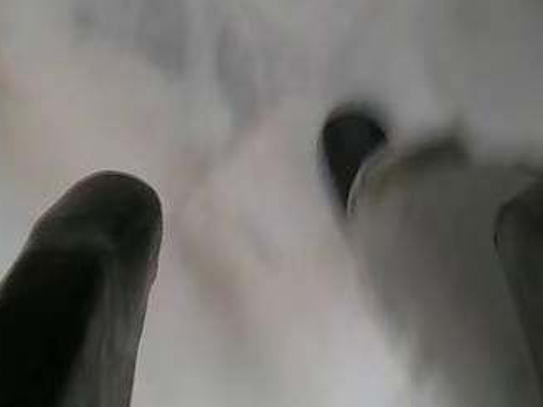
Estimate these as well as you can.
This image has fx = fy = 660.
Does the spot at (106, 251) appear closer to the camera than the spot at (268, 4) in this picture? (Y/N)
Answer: Y
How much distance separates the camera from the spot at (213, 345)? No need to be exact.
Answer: 62 cm
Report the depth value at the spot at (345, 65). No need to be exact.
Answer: 59 cm
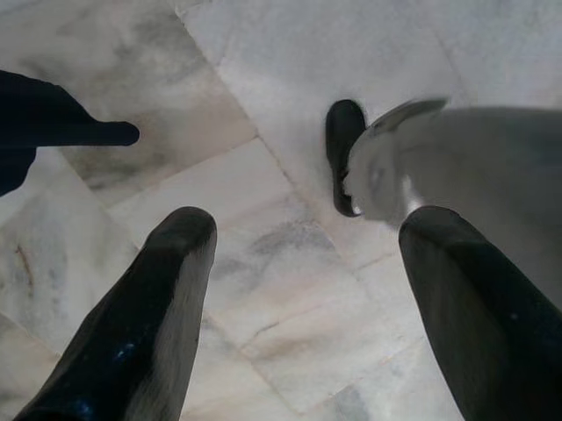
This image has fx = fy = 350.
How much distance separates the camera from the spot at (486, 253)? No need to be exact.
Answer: 7 cm
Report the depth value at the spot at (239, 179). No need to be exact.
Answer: 60 cm
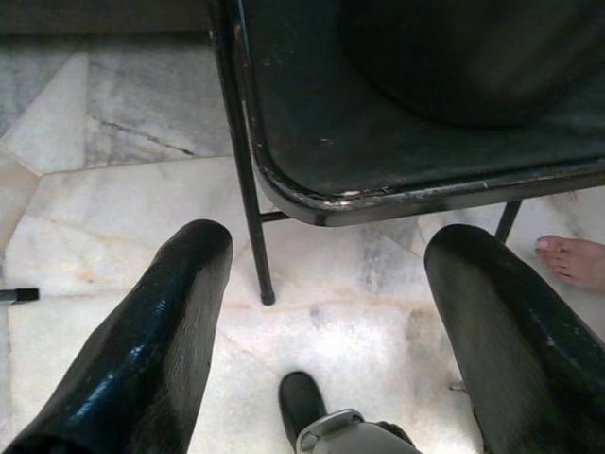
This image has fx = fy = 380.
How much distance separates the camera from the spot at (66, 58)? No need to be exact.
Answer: 80 cm
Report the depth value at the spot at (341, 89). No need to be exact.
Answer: 29 cm
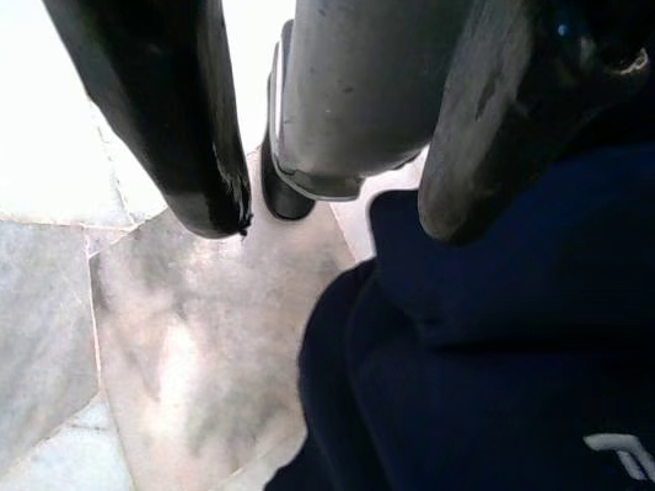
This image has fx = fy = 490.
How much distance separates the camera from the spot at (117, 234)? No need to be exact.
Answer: 58 cm
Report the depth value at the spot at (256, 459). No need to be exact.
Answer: 59 cm
